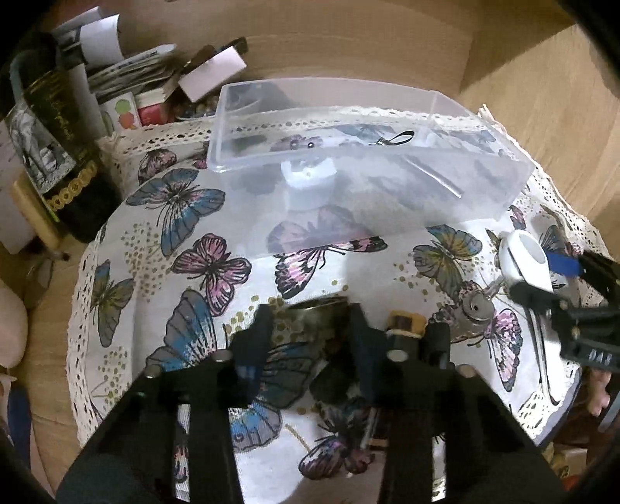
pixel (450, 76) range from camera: 32 cm.
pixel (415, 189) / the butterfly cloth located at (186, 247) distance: 16 cm.
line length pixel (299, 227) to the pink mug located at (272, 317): Not found.
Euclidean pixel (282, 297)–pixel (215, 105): 21 cm.
